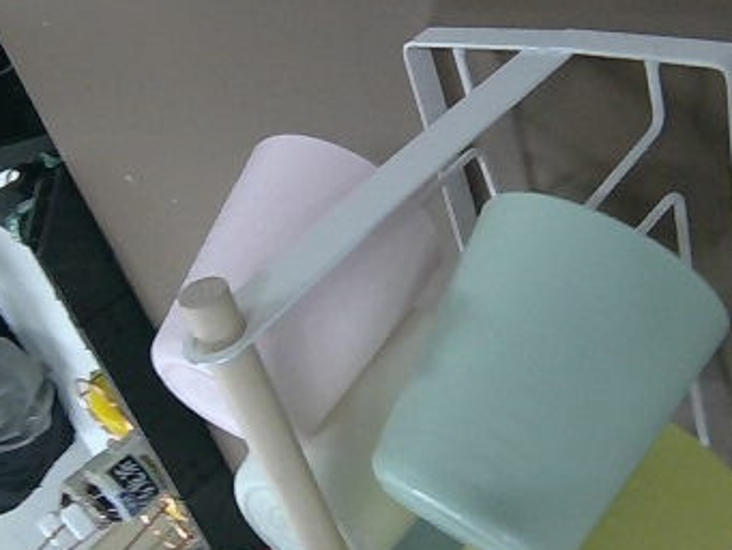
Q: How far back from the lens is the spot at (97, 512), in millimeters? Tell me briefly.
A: The spot at (97, 512) appears at a camera distance of 862 mm.
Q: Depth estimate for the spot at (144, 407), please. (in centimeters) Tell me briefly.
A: In camera coordinates, the spot at (144, 407) has a depth of 77.6 cm.
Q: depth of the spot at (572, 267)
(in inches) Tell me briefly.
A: The camera is separated from the spot at (572, 267) by 9.7 in.
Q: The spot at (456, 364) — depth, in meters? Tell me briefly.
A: In this image, the depth of the spot at (456, 364) is roughly 0.251 m.
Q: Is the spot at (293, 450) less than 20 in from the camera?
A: yep
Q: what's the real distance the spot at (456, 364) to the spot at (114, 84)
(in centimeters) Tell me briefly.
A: The spot at (456, 364) and the spot at (114, 84) are 38.7 cm apart.
